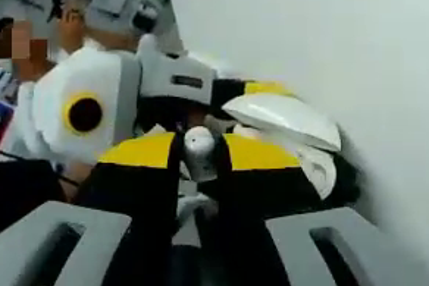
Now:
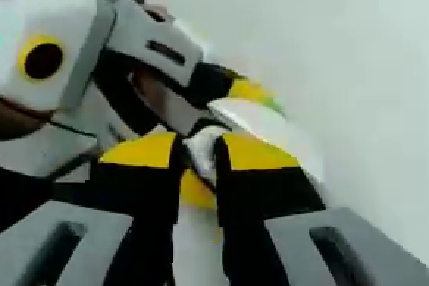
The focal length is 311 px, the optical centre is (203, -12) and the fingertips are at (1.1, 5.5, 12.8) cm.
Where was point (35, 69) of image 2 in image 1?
[80, 123]
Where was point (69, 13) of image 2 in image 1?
[100, 71]
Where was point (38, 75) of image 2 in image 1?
[85, 128]
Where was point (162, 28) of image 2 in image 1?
[180, 63]
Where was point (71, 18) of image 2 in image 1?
[99, 73]
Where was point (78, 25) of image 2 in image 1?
[107, 77]
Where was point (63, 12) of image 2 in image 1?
[95, 71]
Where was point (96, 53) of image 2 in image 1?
[133, 101]
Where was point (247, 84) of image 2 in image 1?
[260, 85]
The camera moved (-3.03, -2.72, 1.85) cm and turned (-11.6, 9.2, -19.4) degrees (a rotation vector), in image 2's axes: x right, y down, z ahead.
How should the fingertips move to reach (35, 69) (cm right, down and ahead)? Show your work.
Match in image 1: (80, 123)
Lens distortion: large, but it has little effect on this depth
Without the rotation = (80, 123) rotated by (11.6, -9.2, 19.4) degrees = (-3, 5)
Disparity in y = 5 - 69 = -64 px
Pixels from centre = 5 - (-12) = 17 px
Depth = (focal length * move down - pixels from centre * move ahead) / disparity = (311 * (-2.72) - 17 * 1.85) / (-64) = (-845.92 - 31.45) / (-64) = -877.37 / (-64) = 13.7 cm
Right of the camera ≈ -8.4 cm
Down from the camera ≈ 4.1 cm
Offset = (right, down, depth) - fingertips = (-8.4, 4.1, 13.7) - (1.1, 5.5, 12.8) = (-9.5, -1.4, 0.9) cm
Between the fingers? no
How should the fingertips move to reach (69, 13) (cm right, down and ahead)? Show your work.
Match in image 1: (100, 71)
Lens distortion: large, but it has little effect on this depth
Without the rotation = (100, 71) rotated by (11.6, -9.2, 19.4) degrees = (32, -38)
Disparity in y = -38 - 13 = -51 px
Pixels from centre = -38 - (-12) = -26 px
Depth = (focal length * move down - pixels from centre * move ahead) / disparity = (311 * (-2.72) - (-26) * 1.85) / (-51) = (-845.92 - (-48.1)) / (-51) = -797.82 / (-51) = 15.6 cm
Right of the camera ≈ -7.2 cm
Down from the camera ≈ 1.4 cm
Offset = (right, down, depth) - fingertips = (-7.2, 1.4, 15.6) - (1.1, 5.5, 12.8) = (-8.3, -4.1, 2.8) cm
Between the fingers? no
